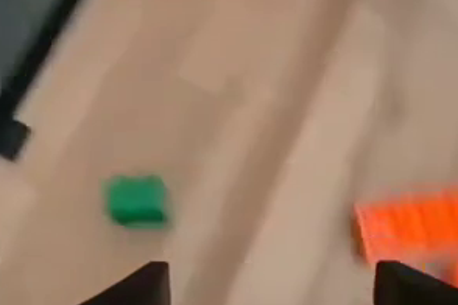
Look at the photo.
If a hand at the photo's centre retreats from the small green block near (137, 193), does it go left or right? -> Right.
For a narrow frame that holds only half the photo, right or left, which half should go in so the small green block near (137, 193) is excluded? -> Right.
